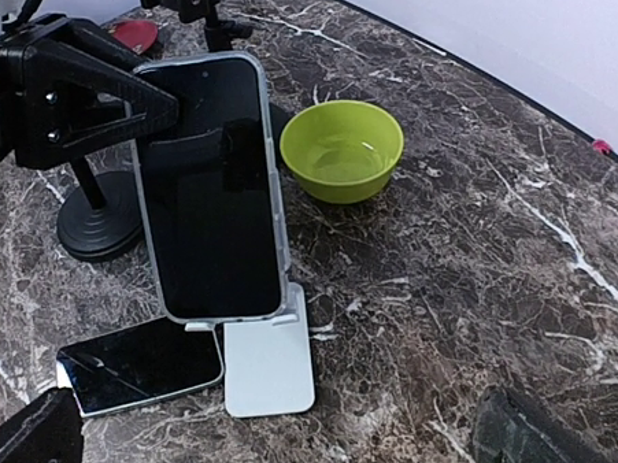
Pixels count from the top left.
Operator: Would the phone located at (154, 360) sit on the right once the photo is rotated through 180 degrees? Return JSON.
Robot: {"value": "yes"}
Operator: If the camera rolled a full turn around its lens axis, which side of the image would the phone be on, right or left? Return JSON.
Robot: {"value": "left"}
